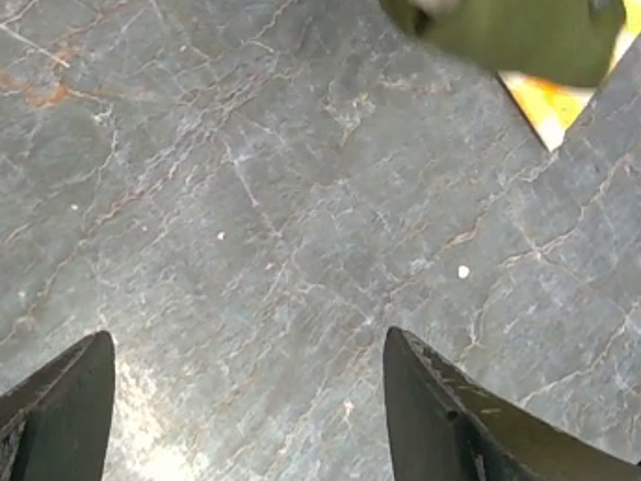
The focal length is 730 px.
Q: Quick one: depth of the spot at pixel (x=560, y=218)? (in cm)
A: approximately 42.7 cm
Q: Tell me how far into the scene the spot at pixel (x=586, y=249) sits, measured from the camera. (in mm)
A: approximately 435 mm
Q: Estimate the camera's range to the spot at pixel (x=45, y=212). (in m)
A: approximately 0.268 m
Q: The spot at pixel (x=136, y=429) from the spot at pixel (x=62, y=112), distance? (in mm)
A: approximately 127 mm
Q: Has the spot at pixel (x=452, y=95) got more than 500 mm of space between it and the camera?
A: no
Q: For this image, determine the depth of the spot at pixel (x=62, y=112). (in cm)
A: approximately 27.8 cm
